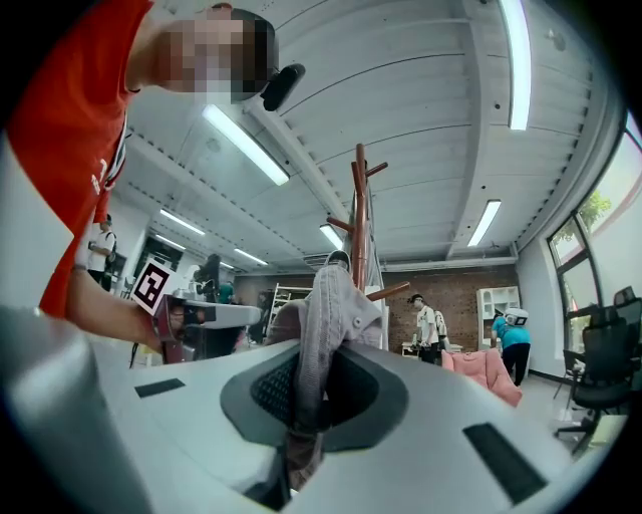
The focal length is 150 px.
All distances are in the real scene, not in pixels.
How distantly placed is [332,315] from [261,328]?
4.68 meters

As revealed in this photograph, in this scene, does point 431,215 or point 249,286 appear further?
point 249,286

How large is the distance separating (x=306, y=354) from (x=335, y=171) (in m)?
2.23

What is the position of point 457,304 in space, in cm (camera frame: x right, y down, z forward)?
(345.4, 122.1, 297.8)

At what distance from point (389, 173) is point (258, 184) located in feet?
6.57

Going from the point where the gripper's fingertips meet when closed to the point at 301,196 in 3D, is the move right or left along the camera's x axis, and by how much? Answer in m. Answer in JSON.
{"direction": "left", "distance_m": 0.329}

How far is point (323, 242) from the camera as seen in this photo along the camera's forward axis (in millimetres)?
3672

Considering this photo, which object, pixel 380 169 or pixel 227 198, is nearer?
pixel 380 169

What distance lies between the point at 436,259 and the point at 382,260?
1528mm

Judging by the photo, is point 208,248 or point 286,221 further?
point 208,248

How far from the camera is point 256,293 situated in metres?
4.71

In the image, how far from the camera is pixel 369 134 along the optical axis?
4.546 feet

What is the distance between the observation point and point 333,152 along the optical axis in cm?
166.9

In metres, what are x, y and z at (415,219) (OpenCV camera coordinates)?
(1.751, -0.692, 2.515)

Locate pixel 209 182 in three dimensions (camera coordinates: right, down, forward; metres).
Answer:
(-2.015, -1.333, 2.190)

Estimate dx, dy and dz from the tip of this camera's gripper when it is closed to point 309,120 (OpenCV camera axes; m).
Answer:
(-0.127, -1.546, 1.231)

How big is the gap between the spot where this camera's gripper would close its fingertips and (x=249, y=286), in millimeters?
5512

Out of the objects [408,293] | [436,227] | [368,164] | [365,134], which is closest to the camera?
[365,134]

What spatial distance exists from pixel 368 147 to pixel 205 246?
213.79 inches

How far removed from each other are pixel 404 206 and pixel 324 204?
1366 millimetres

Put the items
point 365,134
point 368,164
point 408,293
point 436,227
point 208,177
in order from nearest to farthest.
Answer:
point 365,134, point 368,164, point 208,177, point 436,227, point 408,293

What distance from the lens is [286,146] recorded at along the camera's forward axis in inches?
58.60

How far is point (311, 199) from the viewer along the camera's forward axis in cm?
244.3

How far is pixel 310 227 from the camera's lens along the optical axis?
10.510ft

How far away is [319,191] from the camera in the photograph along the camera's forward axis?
2.09 metres

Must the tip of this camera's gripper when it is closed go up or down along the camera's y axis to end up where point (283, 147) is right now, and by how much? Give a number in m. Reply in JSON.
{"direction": "up", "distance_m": 1.318}

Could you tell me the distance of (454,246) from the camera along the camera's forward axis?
2883 millimetres
